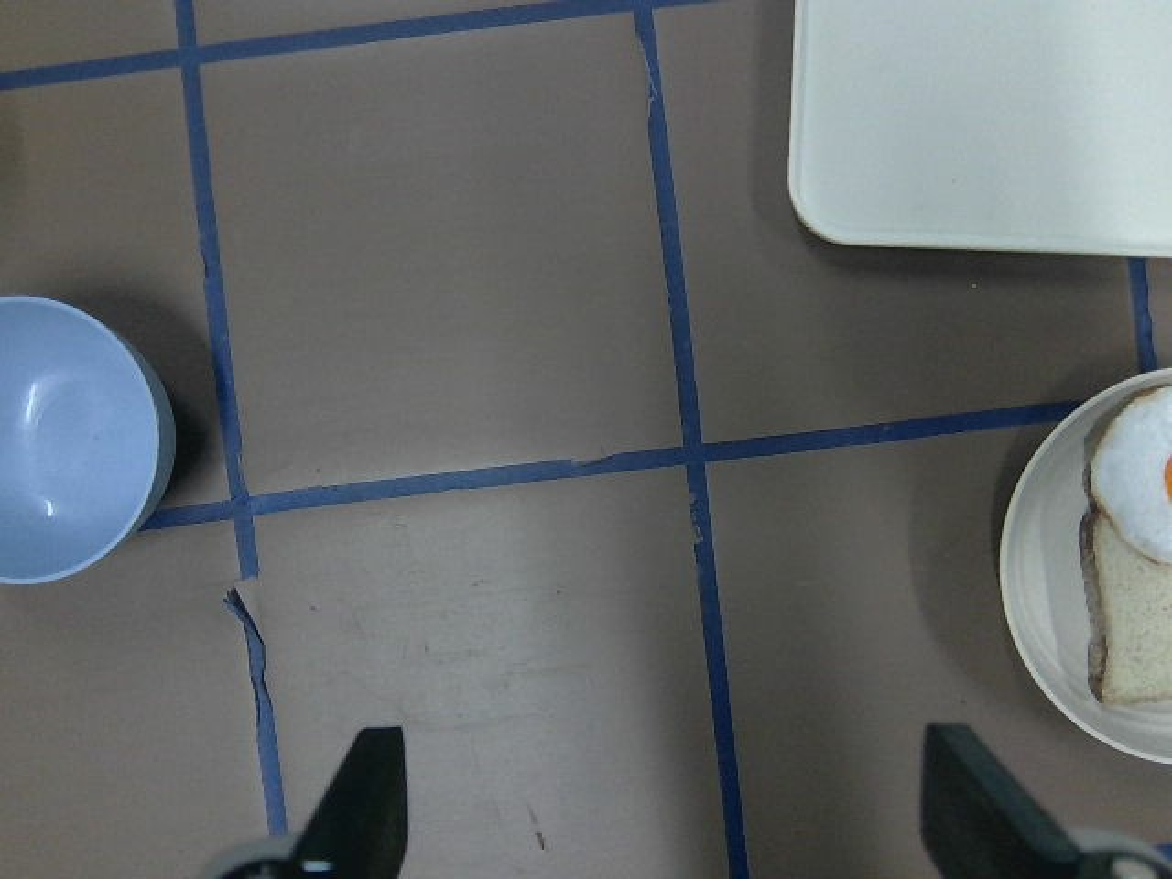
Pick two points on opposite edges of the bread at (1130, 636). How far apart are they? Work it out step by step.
Physical span ≈ 8.1 cm
Edges: (1125, 541), (1134, 702)
Span in pixels = √((1134 − 1125)² + (702 − 541)²) = 161 px
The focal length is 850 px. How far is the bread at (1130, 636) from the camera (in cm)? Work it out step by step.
Distance from the camera = focal length × physical span ÷ span in pixels = 850 × 8.1 ÷ 161 = 42.8 cm
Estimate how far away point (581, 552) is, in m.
0.45
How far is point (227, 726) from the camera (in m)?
0.45
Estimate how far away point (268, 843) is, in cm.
45.0
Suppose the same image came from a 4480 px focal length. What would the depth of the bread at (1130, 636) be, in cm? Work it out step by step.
Distance from the camera = focal length × physical span ÷ span in pixels = 4480 × 8.1 ÷ 161 = 225.4 cm
